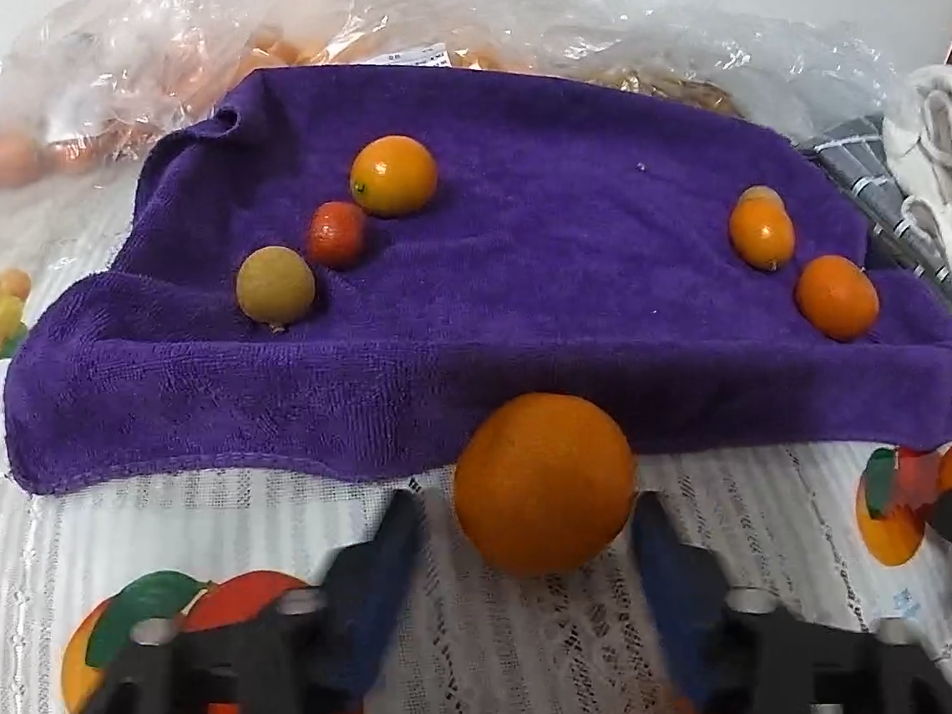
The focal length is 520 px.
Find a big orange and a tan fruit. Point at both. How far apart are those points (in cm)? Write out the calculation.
Big orange: pixel (544, 476), depth ≈ 10.1 cm
Tan fruit: pixel (275, 284), depth ≈ 14.0 cm
Difference in the image plane ≈ 9.2 cm
Depth difference = 14.0 − 10.1 = 3.9 cm
Distance = √(difference in the image plane² + depth difference²) = √(9.2² + 3.9²) = 10.0 cm
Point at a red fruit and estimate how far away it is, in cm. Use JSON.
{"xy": [335, 238], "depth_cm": 16.0}
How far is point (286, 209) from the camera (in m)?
0.19
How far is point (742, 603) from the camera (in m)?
0.07
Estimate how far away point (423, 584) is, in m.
0.12
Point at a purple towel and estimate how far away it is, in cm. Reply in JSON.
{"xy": [567, 257], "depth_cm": 19.9}
